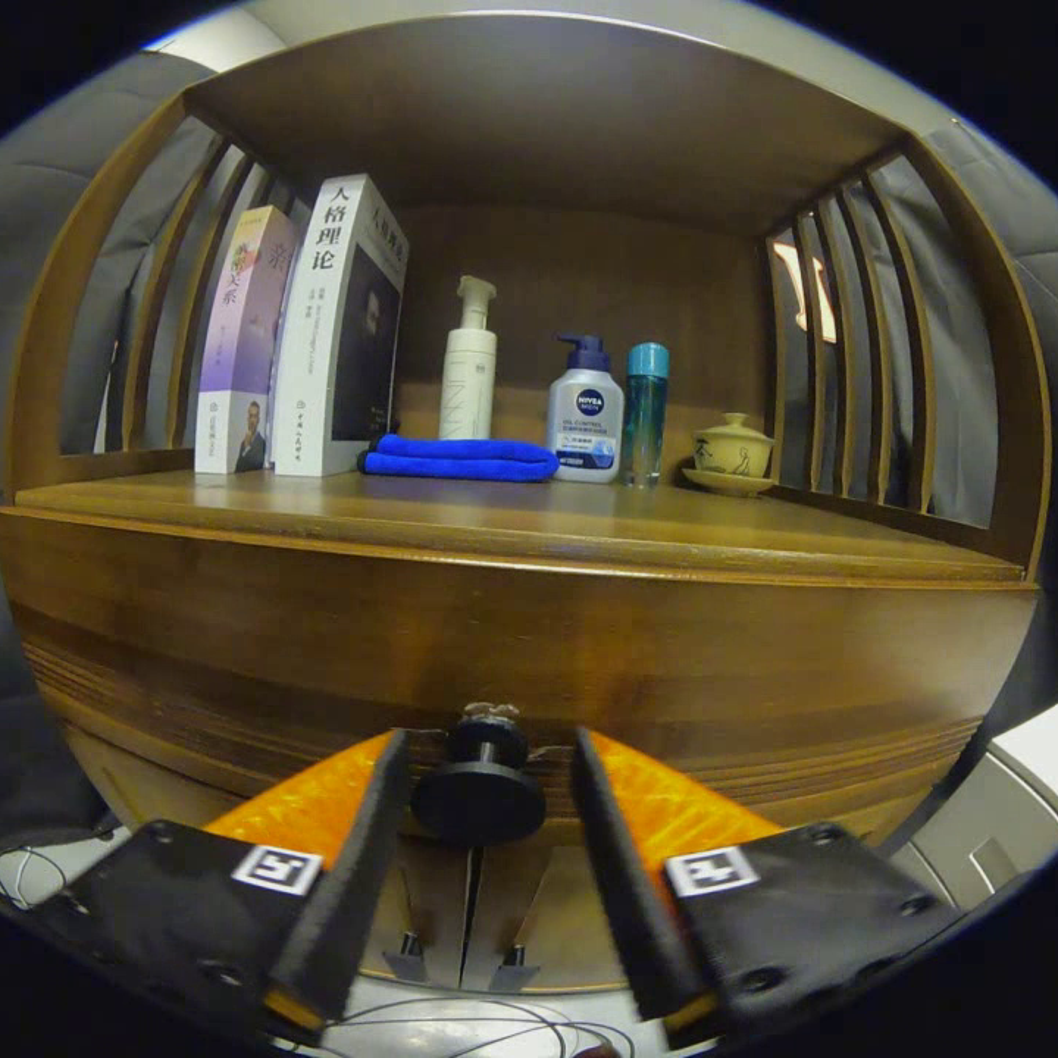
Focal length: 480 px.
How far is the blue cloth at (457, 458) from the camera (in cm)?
33.5
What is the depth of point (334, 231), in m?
0.247
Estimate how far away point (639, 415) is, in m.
0.380
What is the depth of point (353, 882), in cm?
6.6
